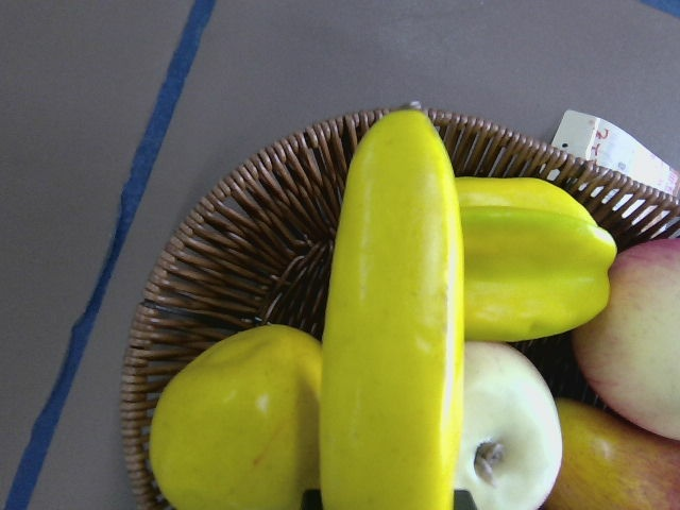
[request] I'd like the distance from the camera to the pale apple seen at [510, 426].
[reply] approx. 16.6 cm
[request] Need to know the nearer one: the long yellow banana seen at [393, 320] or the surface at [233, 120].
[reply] the long yellow banana seen at [393, 320]
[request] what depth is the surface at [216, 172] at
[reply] approx. 23.9 cm
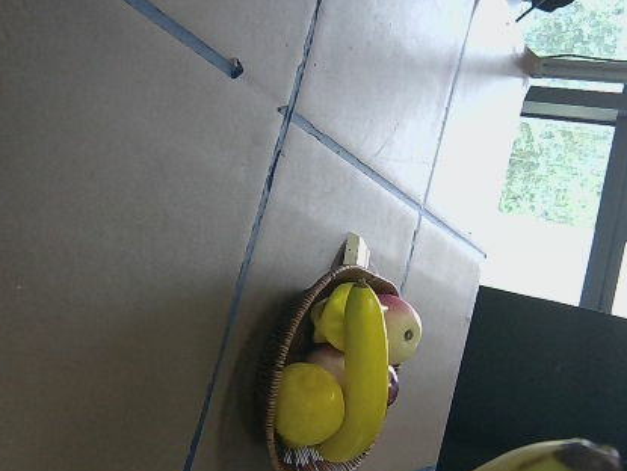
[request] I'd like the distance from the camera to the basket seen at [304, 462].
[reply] approx. 74.1 cm
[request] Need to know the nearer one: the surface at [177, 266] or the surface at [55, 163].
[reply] the surface at [55, 163]
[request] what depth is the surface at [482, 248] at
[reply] approx. 130.9 cm
